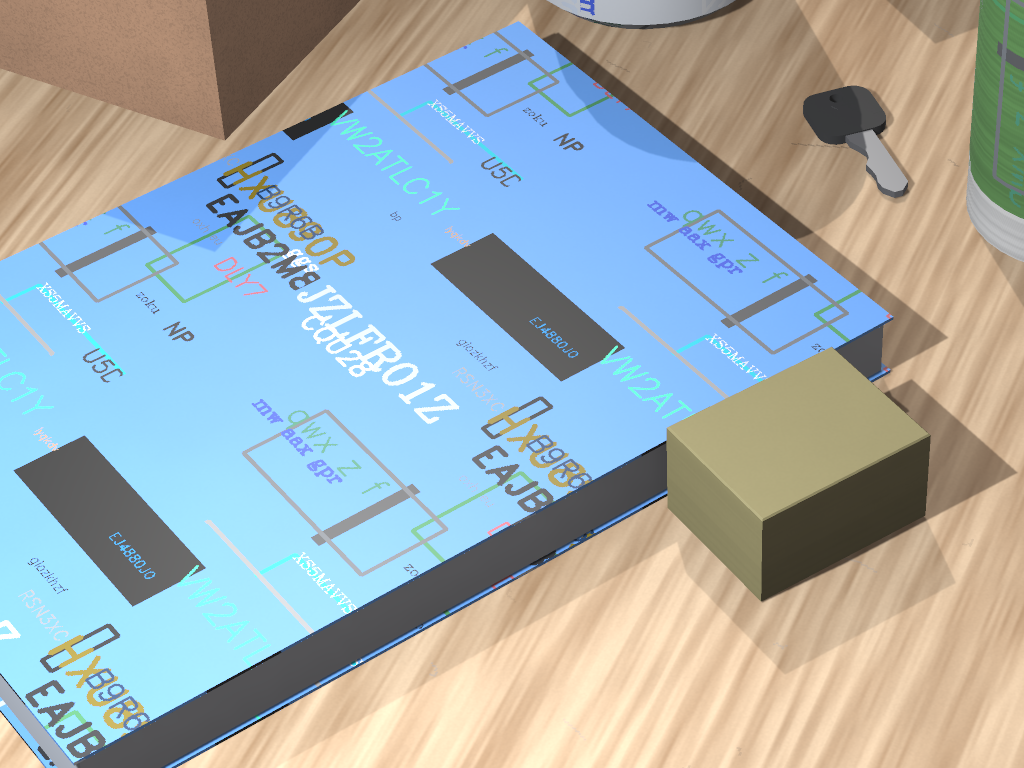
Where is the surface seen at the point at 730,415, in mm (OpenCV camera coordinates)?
(54, 8, 761)

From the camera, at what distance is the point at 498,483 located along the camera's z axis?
2.493 ft

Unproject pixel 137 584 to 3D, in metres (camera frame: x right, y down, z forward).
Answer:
(-0.090, 0.048, 0.740)

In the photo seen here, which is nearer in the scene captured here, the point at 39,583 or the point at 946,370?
the point at 39,583

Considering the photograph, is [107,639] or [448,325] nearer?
[107,639]

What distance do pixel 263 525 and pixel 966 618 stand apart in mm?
173

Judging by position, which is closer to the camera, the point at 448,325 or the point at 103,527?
the point at 103,527

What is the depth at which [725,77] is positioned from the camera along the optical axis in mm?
910

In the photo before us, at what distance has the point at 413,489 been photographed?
760mm

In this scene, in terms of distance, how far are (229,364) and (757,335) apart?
0.137 m

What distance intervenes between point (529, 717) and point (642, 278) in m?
0.140

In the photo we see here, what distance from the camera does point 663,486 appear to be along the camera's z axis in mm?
781

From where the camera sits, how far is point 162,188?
0.851 metres

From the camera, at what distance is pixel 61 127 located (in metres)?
0.906

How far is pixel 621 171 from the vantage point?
0.848m

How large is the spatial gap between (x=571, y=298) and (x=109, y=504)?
136 millimetres

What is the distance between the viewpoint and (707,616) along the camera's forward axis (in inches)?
29.57
